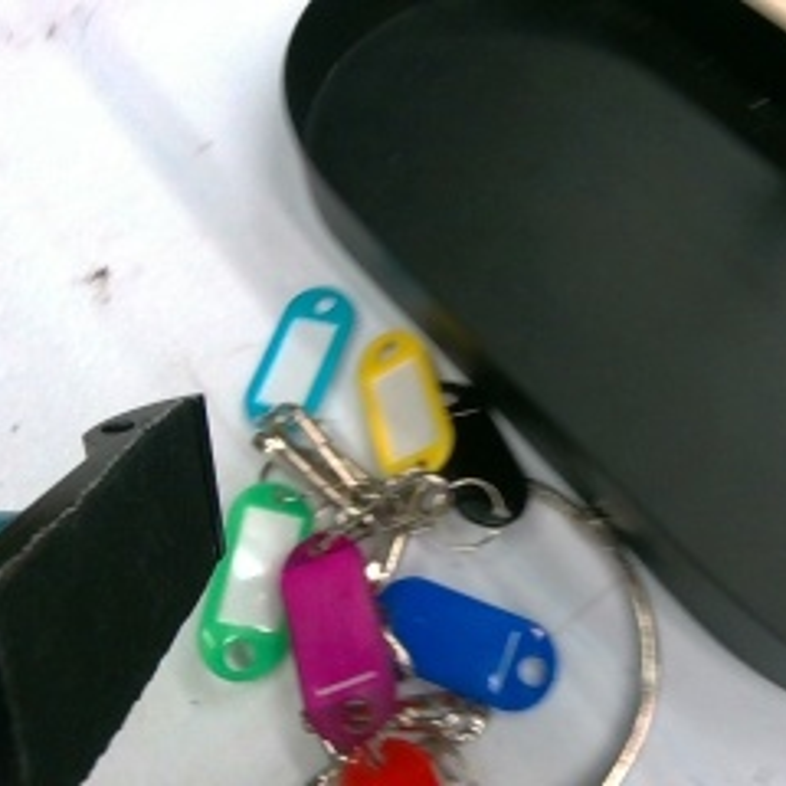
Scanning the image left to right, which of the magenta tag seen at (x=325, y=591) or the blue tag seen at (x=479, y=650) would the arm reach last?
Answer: The blue tag
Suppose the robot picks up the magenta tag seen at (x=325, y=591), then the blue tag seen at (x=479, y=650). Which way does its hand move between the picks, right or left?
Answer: Right
